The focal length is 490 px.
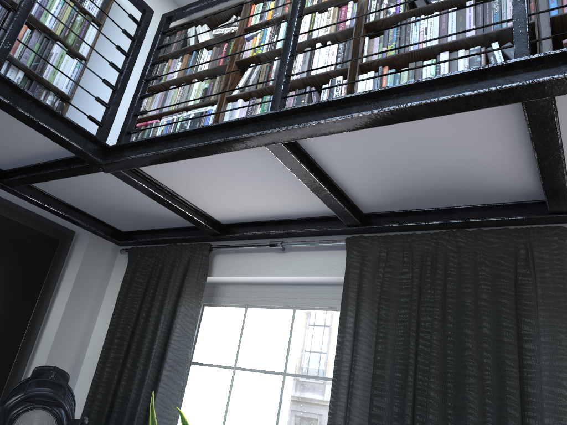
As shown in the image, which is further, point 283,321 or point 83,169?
point 283,321

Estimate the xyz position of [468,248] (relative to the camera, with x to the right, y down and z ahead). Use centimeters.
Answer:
(78, 23, 205)

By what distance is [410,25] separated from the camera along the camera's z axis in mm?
2577

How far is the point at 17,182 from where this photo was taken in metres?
2.64

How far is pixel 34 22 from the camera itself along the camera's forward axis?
2.73 metres

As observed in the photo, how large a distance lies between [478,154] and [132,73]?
8.92 ft

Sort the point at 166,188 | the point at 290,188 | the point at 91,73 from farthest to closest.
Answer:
the point at 91,73 → the point at 166,188 → the point at 290,188

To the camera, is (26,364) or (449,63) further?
(26,364)

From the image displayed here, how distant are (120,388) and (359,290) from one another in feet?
4.71

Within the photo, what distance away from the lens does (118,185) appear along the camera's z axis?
2623 mm

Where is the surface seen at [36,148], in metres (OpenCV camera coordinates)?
(-1.19, -0.22, 2.36)

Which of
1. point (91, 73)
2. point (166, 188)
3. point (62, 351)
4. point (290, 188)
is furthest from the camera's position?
point (91, 73)

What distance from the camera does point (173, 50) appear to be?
12.2 feet

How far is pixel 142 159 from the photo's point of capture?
2106 millimetres

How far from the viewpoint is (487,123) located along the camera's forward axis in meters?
1.62

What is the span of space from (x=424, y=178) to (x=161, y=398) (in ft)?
5.59

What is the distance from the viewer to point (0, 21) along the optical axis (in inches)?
101

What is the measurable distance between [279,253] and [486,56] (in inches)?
56.1

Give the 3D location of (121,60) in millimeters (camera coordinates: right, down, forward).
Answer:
(-1180, -964, 3574)

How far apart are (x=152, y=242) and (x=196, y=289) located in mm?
618

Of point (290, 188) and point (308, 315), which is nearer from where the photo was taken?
point (290, 188)

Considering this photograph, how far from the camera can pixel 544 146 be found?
157 cm

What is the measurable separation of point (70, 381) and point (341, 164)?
87.5 inches
